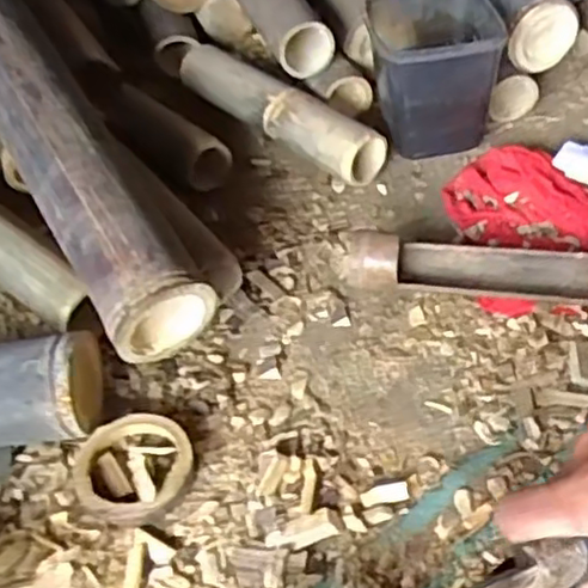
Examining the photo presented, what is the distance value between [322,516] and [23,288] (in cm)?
29.9

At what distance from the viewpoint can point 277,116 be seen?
75.3 cm

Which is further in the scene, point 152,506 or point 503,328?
point 503,328

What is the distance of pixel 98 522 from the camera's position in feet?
1.783

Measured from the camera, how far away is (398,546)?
20.11 inches

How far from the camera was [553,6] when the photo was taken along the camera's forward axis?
0.713 m

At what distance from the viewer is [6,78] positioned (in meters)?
0.647

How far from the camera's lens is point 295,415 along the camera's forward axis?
0.589m

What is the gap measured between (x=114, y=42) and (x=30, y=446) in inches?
17.65

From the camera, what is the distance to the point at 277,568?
0.510 metres

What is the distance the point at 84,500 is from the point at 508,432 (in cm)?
29.4

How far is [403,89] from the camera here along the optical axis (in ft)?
2.247

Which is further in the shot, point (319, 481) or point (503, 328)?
point (503, 328)

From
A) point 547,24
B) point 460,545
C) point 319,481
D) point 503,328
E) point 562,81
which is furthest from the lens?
point 562,81

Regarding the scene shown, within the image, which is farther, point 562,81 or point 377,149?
point 562,81

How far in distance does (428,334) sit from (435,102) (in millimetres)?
210

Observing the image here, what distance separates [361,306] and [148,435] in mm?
194

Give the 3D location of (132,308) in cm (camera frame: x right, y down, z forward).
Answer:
(-10.4, 1.0, 53.2)

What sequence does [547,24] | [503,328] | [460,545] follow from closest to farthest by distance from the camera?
[460,545] < [503,328] < [547,24]

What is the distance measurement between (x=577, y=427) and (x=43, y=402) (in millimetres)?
364

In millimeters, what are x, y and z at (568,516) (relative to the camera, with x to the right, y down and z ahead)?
(119, 97, 332)

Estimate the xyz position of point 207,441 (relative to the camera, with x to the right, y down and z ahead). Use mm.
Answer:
(-61, 107, 582)

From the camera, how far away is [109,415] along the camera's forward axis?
1.942 ft
